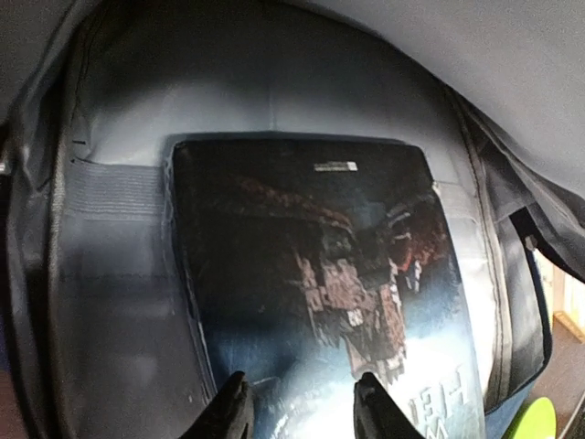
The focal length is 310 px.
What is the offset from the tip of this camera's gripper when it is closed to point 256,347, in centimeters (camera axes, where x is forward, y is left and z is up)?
(1.6, 1.8, 0.9)

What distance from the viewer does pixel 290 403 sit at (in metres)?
0.11

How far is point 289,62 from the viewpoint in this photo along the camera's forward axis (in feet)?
0.54

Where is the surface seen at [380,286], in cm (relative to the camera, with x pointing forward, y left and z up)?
(14.0, -3.8, -2.7)

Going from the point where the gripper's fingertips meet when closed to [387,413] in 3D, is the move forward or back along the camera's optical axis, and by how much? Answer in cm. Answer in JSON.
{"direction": "back", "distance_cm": 2.6}

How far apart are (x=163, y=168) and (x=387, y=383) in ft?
0.46

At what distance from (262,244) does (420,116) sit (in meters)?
0.17

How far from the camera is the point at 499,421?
0.551 feet

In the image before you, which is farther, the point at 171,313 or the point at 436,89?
the point at 436,89

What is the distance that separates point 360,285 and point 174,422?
3.93 inches

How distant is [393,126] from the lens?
19.2 centimetres

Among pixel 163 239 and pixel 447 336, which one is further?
pixel 447 336

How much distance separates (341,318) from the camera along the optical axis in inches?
5.00

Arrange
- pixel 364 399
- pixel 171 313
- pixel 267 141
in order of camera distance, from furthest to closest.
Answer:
1. pixel 267 141
2. pixel 171 313
3. pixel 364 399

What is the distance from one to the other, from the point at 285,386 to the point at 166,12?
0.662 feet

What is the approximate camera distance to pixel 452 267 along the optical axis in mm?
165

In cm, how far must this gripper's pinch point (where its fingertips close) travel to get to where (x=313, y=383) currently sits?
2.3

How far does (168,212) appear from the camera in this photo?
12.0cm

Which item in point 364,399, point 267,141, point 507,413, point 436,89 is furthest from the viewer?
point 436,89

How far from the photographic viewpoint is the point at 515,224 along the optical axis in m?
0.22

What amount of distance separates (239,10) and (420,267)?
0.19 m

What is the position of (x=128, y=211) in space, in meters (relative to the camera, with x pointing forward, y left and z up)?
(0.113, 0.071, 0.007)

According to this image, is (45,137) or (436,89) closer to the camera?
(45,137)

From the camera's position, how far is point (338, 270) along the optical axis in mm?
133

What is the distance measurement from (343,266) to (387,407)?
0.236 feet

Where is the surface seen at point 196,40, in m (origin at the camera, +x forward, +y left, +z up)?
(0.141, 0.058, 0.104)

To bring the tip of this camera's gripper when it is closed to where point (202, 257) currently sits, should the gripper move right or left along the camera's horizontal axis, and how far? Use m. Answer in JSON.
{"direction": "left", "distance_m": 0.038}
